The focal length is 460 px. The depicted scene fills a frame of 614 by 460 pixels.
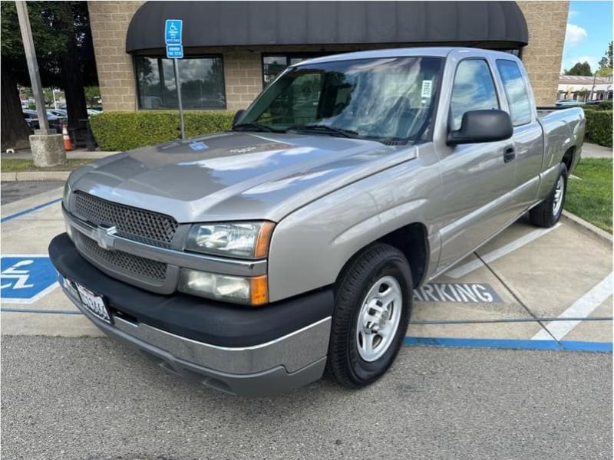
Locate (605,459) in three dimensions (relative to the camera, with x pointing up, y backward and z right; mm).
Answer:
(-1099, -2180, 1429)

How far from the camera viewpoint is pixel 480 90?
3.53 meters

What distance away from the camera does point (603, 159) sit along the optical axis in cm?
1059

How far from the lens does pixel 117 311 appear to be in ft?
7.48

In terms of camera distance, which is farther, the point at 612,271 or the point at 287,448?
the point at 612,271

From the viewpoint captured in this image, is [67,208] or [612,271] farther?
[612,271]

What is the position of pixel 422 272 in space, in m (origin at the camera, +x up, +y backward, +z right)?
(-0.28, -3.00, 0.76)

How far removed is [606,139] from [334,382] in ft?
46.9

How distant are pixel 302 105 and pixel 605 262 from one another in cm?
353

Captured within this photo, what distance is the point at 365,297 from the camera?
2.41 m

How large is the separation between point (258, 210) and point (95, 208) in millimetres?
1071

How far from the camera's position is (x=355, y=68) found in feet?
11.1

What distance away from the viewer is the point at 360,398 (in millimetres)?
2617

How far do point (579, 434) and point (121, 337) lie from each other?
2383mm

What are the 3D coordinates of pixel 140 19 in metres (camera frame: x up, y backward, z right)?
(5.55, -12.02, -4.38)

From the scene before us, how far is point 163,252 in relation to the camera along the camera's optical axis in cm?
205

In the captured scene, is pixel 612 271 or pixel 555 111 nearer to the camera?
pixel 612 271

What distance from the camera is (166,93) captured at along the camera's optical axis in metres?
13.4

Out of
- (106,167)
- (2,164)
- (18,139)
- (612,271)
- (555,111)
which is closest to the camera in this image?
(106,167)

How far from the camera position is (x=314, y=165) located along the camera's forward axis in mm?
2404

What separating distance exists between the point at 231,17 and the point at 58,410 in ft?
35.9

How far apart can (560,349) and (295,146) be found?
7.46ft

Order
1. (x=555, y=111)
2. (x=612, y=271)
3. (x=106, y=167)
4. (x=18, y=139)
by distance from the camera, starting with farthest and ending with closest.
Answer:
1. (x=18, y=139)
2. (x=555, y=111)
3. (x=612, y=271)
4. (x=106, y=167)
